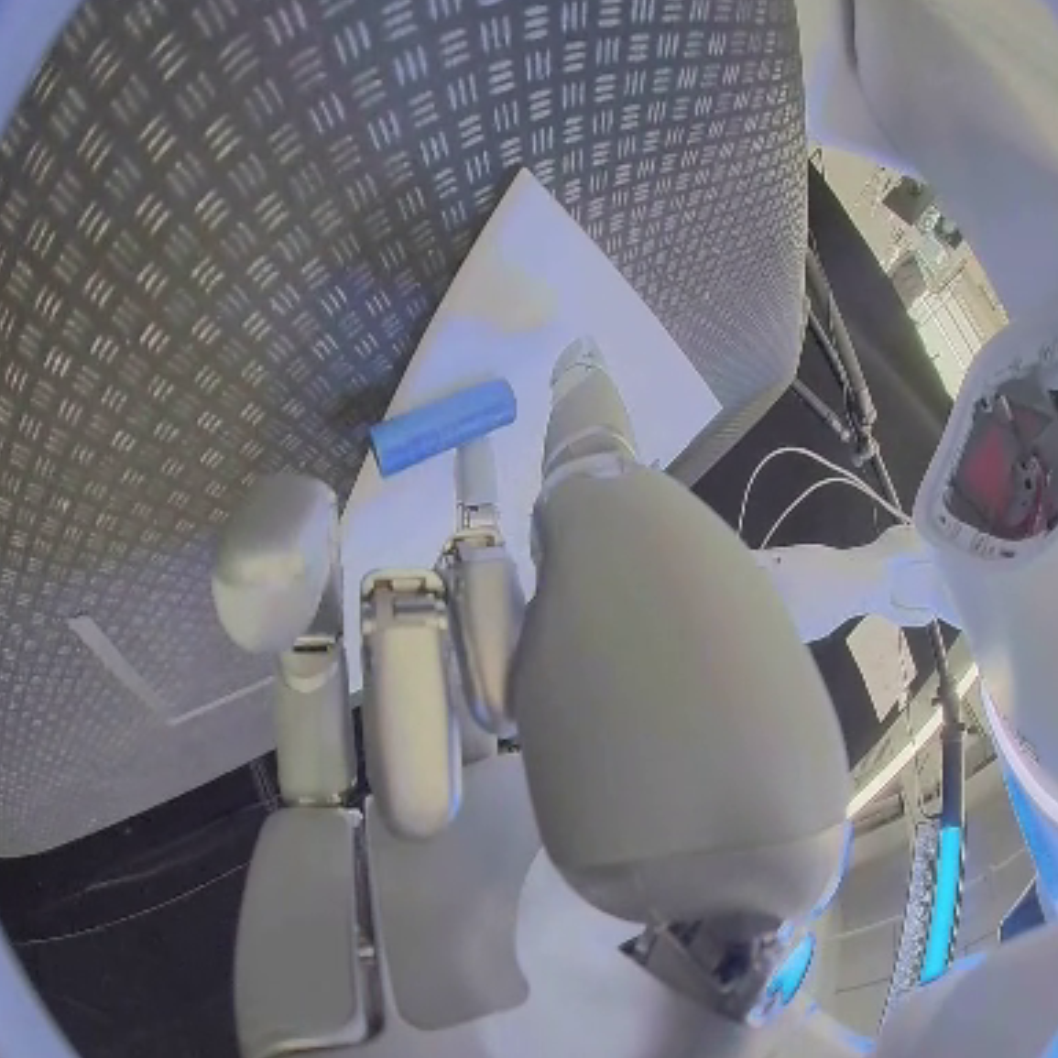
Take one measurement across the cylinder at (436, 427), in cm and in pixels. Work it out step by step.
Real size ≈ 5.2 cm
Edges: (375, 453), (512, 396)
Size in the image = √((512 - 375)² + (453 - 396)²) = 148 px
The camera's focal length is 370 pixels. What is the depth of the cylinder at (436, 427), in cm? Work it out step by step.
Depth = focal length · real size / size in the image = 370 · 5.2 / 148 = 13.0 cm
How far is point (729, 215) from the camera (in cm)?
13.6
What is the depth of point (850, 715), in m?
0.941
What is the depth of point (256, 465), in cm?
10.0
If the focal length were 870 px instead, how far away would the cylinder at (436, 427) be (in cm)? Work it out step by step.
Depth = focal length · real size / size in the image = 870 · 5.2 / 148 = 30.6 cm
